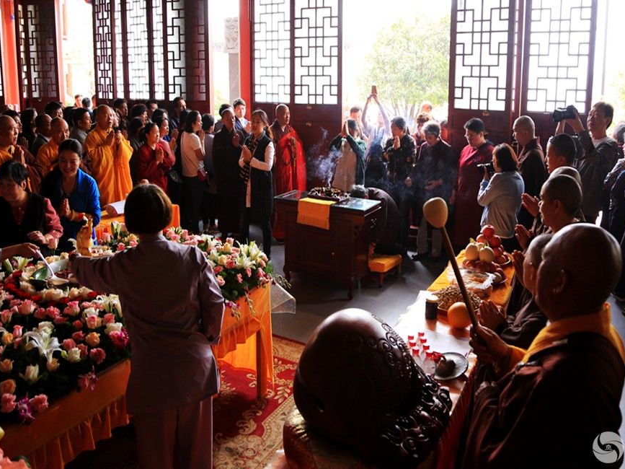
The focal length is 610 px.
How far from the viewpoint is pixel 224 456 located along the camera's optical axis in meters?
3.31

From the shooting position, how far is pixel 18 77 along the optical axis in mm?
12413

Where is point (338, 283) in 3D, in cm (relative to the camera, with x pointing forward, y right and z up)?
(613, 26, -49)

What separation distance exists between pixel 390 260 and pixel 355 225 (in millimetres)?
819

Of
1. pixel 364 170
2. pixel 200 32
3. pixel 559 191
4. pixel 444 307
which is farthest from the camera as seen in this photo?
pixel 200 32

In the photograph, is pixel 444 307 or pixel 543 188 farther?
pixel 444 307

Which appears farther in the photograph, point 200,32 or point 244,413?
point 200,32

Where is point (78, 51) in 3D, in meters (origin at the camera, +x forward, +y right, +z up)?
(16.30, -6.28, 4.90)

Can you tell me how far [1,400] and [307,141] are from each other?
22.0 feet

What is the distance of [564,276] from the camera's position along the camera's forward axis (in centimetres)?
155

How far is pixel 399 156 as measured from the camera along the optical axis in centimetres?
711

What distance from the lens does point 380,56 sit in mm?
13688

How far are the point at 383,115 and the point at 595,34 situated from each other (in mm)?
2510

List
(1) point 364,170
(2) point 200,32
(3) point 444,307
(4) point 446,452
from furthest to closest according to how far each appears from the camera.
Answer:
(2) point 200,32 > (1) point 364,170 > (3) point 444,307 > (4) point 446,452

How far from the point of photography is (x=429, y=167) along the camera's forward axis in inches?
282

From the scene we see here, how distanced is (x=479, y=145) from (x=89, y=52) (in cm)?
1330

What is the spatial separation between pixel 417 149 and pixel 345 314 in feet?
18.8

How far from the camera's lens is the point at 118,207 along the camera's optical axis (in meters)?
5.37

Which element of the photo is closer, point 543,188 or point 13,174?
point 543,188

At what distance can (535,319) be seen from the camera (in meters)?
2.31

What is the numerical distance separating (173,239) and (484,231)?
2244 millimetres

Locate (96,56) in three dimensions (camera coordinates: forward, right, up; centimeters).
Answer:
(1095, -390, 320)

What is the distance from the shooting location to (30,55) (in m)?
12.2
